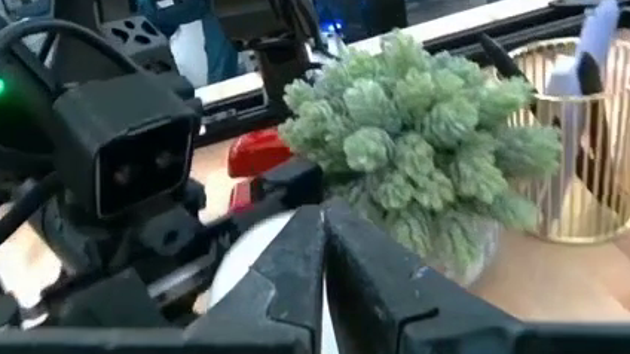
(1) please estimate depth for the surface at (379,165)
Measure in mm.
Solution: 222
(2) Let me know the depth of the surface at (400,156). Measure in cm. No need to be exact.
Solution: 22
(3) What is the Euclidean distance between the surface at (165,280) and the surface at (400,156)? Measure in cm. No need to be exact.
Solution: 12
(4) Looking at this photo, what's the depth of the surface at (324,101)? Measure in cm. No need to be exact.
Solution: 26
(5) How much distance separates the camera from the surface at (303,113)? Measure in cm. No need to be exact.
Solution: 25
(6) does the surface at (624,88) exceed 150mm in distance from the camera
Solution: Yes.
